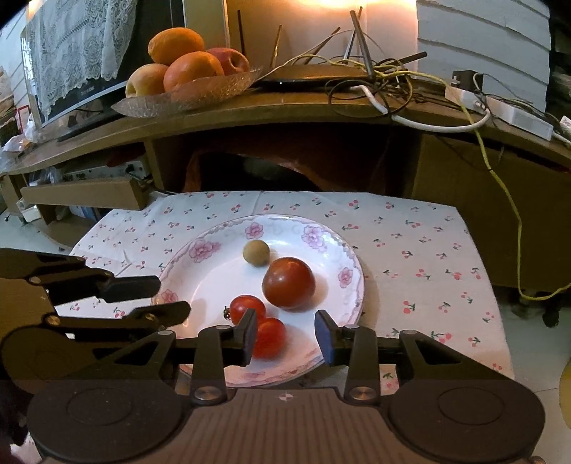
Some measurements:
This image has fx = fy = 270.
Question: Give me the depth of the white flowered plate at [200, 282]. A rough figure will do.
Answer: Roughly 10 inches from the viewpoint.

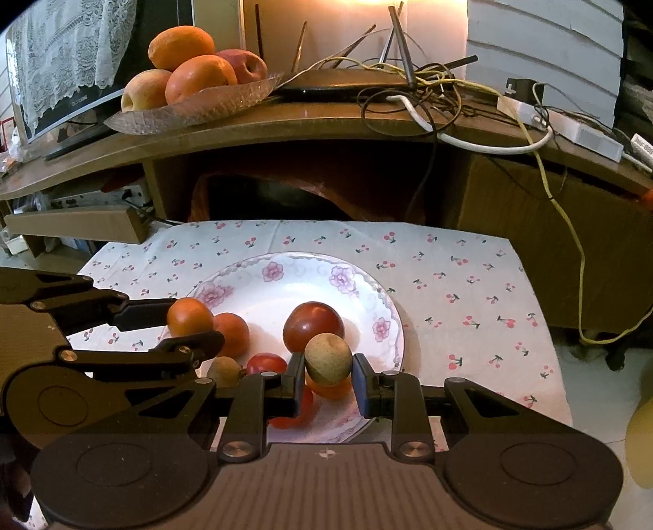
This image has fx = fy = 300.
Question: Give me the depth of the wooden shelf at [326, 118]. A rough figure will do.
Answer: Roughly 11 inches from the viewpoint.

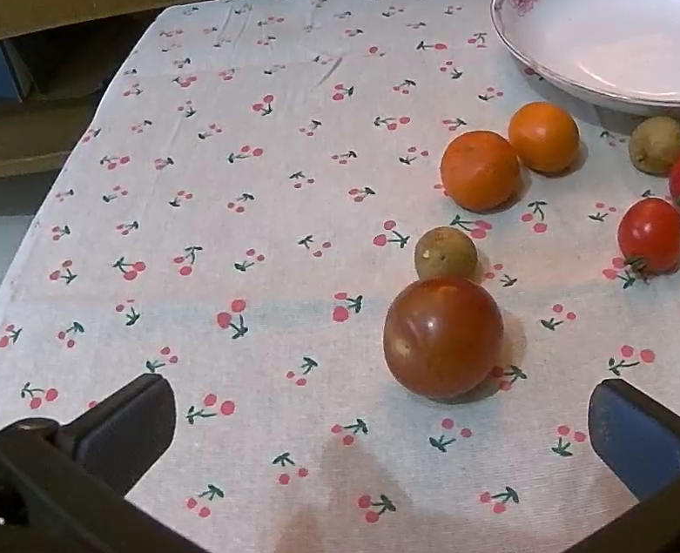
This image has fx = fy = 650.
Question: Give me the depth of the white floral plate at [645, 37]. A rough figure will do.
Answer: Roughly 13 inches from the viewpoint.

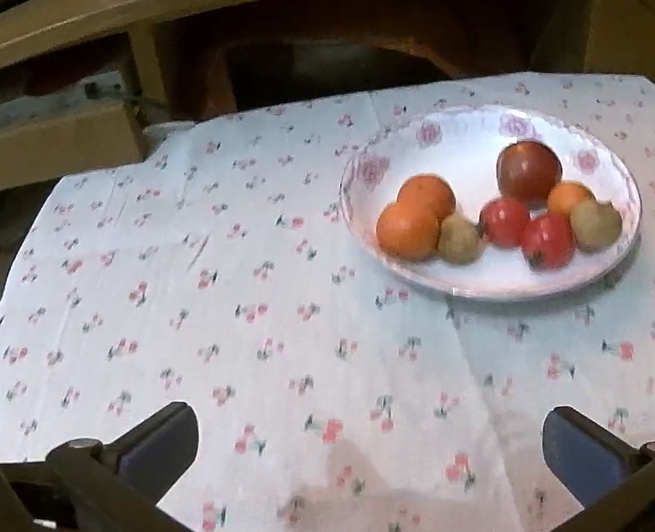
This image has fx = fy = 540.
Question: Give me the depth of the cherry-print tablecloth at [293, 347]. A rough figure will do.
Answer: Roughly 11 inches from the viewpoint.

